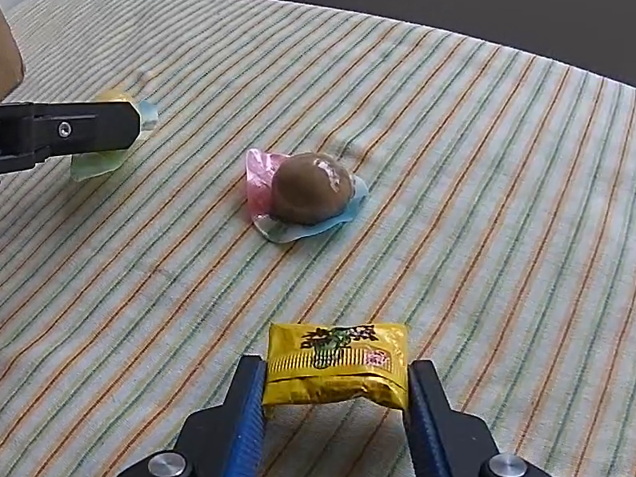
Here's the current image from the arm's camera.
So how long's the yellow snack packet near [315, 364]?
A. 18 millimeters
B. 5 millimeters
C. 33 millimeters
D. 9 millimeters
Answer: C.
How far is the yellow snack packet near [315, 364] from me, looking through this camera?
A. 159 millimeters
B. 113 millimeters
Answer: B.
